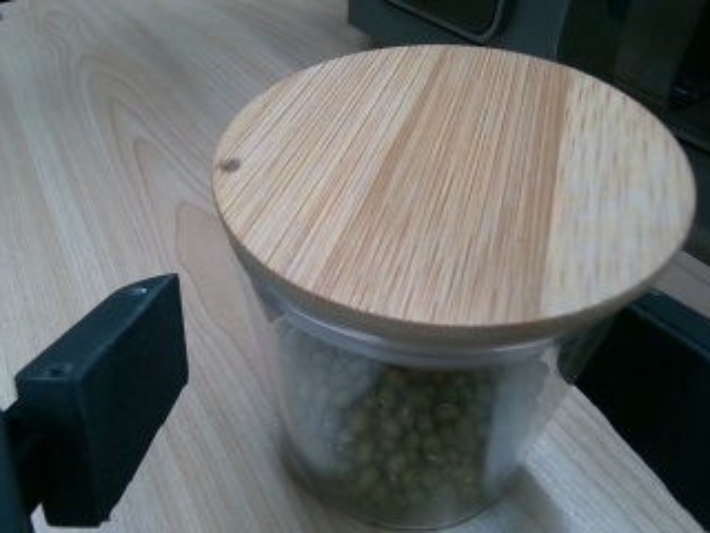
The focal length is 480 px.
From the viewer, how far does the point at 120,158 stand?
0.268 meters

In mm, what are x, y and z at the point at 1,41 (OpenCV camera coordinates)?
(-288, -183, 380)

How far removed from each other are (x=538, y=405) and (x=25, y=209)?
0.841ft

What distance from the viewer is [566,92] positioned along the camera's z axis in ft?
0.367

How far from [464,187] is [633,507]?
12.0 cm

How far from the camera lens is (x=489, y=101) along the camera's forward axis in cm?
11.1

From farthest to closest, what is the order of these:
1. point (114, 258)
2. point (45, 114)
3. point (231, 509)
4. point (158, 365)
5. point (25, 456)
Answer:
1. point (45, 114)
2. point (114, 258)
3. point (231, 509)
4. point (158, 365)
5. point (25, 456)

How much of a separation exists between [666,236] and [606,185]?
0.015 meters

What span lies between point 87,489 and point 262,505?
0.293ft

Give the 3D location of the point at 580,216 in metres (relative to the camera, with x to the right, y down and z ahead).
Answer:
(0.039, -0.009, 0.085)

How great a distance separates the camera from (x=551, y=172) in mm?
94

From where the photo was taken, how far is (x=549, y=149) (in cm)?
9.8

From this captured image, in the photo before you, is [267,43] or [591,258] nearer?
[591,258]

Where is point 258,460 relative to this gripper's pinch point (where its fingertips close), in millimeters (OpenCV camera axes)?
(-36, 56, 41)

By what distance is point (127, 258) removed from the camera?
0.218 metres

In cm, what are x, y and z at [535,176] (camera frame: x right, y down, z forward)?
(3.4, -1.7, 9.3)

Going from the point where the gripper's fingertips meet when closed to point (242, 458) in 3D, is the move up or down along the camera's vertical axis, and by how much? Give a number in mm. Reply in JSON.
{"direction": "down", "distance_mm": 56}

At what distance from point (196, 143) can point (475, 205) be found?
22.8 cm

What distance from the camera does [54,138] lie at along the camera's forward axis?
0.931 ft

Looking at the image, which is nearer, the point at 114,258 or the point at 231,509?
the point at 231,509

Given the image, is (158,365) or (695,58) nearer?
(158,365)

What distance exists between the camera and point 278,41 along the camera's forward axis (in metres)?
0.366

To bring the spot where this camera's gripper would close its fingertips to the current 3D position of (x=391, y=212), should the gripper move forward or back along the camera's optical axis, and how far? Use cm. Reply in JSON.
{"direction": "back", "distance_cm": 2.5}

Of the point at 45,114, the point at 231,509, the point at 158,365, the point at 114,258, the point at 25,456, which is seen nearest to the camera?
the point at 25,456

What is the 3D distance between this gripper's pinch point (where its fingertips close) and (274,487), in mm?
78

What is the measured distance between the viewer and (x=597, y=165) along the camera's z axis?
3.73 inches

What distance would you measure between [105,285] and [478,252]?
7.16 inches
